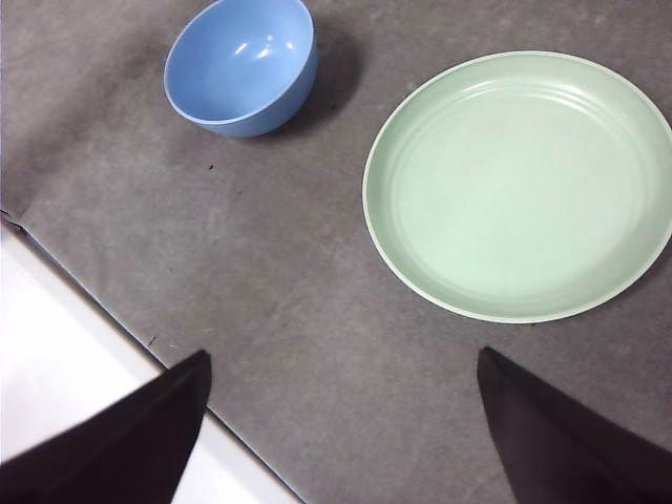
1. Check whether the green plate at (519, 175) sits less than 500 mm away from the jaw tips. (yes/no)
Yes.
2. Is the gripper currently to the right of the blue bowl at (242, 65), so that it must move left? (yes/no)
Yes.
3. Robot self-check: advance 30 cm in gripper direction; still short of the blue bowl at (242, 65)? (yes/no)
Yes.
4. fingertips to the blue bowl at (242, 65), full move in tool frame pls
96 mm left / 73 mm up / 376 mm forward.
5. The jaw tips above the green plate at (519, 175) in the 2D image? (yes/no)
No.
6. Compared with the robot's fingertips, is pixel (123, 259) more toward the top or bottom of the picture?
Top.
